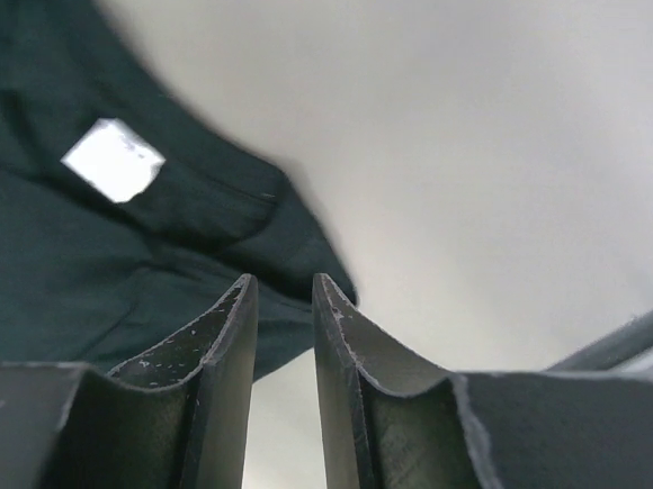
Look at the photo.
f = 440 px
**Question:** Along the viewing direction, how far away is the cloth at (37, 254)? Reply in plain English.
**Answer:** In this image, the depth of the cloth at (37, 254) is roughly 233 millimetres.

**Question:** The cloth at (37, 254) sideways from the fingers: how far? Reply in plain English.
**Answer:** The lateral move that lines the hand up with the cloth at (37, 254) is 133 millimetres left.

